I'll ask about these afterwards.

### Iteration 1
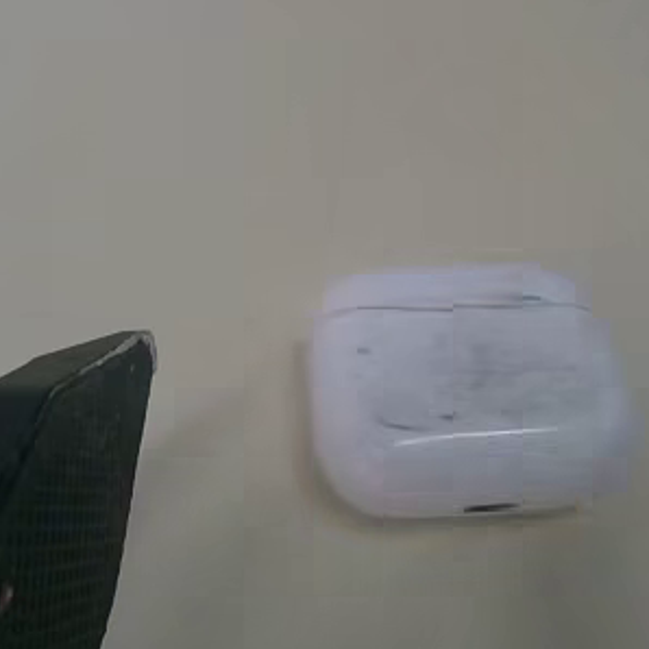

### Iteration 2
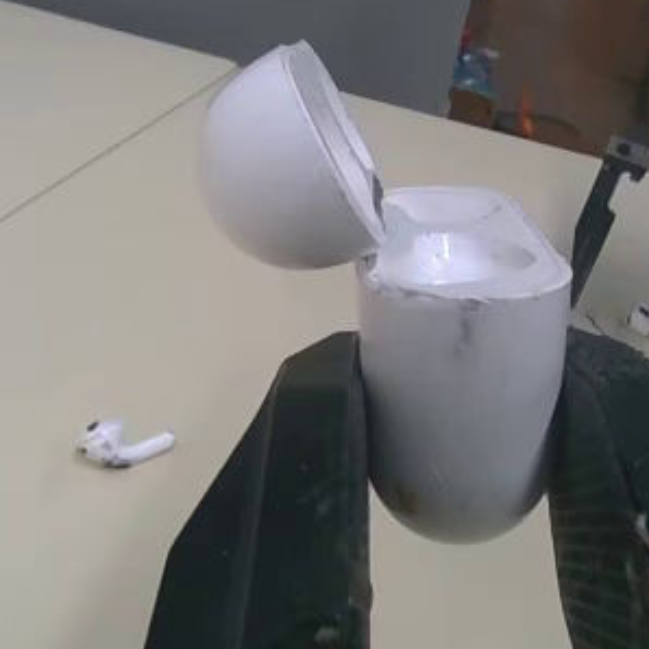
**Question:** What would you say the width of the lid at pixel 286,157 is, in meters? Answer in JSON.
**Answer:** {"result_m": 0.016}

